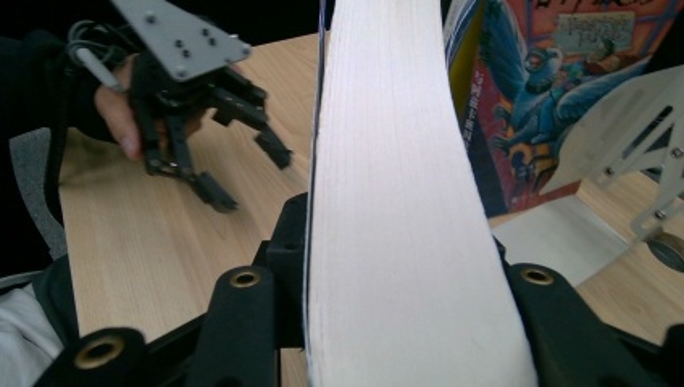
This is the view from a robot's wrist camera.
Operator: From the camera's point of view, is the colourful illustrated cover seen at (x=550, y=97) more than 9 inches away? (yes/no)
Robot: yes
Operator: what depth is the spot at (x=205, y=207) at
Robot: Maybe 13.8 inches.
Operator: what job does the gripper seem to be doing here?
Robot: gripping and moving a thick book
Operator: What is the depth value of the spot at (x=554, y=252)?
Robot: Somewhere near 13.4 inches.
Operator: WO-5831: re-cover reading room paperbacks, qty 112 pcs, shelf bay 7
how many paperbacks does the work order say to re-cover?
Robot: 112 pcs
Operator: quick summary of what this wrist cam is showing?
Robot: A gripper holds a thick book with its page edges facing the camera above a wooden table, with another black claw by a person's hand on the left and an illustrated book by a white metal bookend on the right.
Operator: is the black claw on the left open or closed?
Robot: open
